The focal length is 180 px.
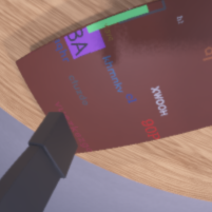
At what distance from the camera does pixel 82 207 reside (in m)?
2.291

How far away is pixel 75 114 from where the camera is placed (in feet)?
0.638

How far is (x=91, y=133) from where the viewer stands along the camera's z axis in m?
0.206

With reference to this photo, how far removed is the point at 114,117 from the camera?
0.184m

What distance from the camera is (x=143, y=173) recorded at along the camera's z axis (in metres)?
0.283

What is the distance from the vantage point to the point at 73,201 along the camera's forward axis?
221.3 centimetres

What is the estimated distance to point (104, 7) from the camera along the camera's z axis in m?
0.153

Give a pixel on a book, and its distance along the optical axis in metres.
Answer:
[135, 73], 0.151 metres

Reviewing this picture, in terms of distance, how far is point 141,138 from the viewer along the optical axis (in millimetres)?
194
